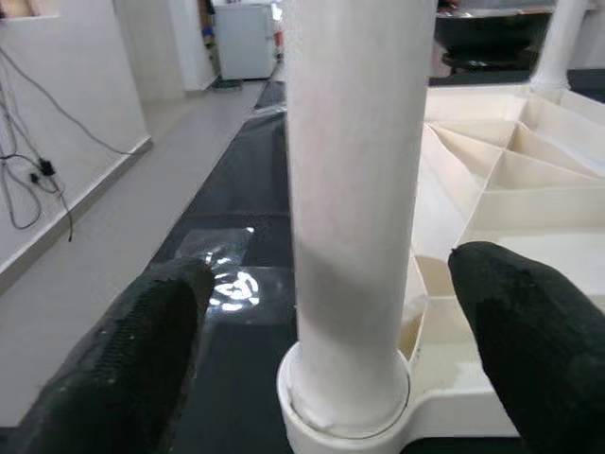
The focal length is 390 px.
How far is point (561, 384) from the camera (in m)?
0.063
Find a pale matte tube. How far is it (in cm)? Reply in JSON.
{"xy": [357, 56], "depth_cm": 9.3}
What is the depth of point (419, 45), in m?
0.094
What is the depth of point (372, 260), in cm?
11.1
